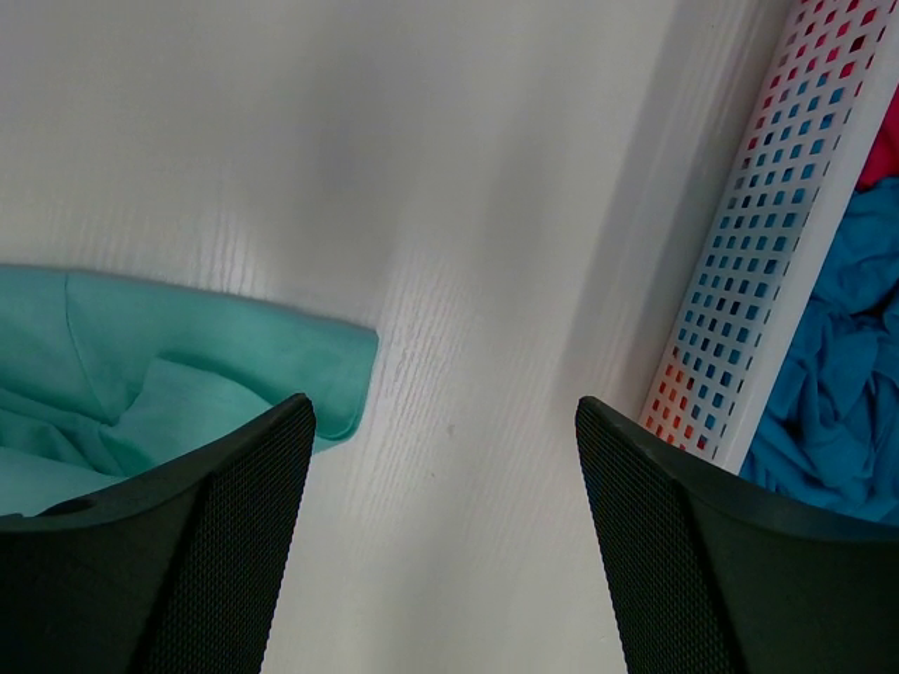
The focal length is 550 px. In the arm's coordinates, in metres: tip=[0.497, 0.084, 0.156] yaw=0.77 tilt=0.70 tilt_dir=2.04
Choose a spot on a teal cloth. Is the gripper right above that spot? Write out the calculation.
Teal cloth: pixel (127, 375)
Going straight down, the gripper lands at: (380, 315)
Offset right in the picture: about -0.117 m
Offset up in the picture: about -0.023 m
Picture right, in the arm's axes = (cos(yaw), sin(yaw)) = (cos(0.77), sin(0.77)) = (0.718, 0.696)
Picture up, in the arm's axes = (-sin(yaw), cos(yaw)) = (-0.696, 0.718)
Move = offset right * picture right + offset up * picture up = -0.117 * (0.718, 0.696) + (-0.023) * (-0.696, 0.718) = (-0.068, -0.098) m
Goal = tip + move = (0.497, 0.084) + (-0.068, -0.098) = (0.429, -0.014) m
Distance to move = sqrt((-0.068)^2 + (-0.098)^2) = 0.119 m
Lined up (within 0.02 m)? 0.119 >= 0.02, so no
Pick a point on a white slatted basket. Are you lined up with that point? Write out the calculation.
White slatted basket: pixel (832, 77)
Going straight down, the gripper lands at: (380, 315)
Offset right in the picture: about 0.181 m
Offset up in the picture: about 0.108 m
Picture right, in the arm's axes = (cos(yaw), sin(yaw)) = (cos(0.77), sin(0.77)) = (0.718, 0.696)
Picture up, in the arm's axes = (-sin(yaw), cos(yaw)) = (-0.696, 0.718)
Move = offset right * picture right + offset up * picture up = 0.181 * (0.718, 0.696) + 0.108 * (-0.696, 0.718) = (0.055, 0.204) m
Goal = tip + move = (0.497, 0.084) + (0.055, 0.204) = (0.552, 0.288) m
Distance to move = sqrt(0.055^2 + 0.204^2) = 0.211 m
Lined up (within 0.02 m)? 0.211 >= 0.02, so no
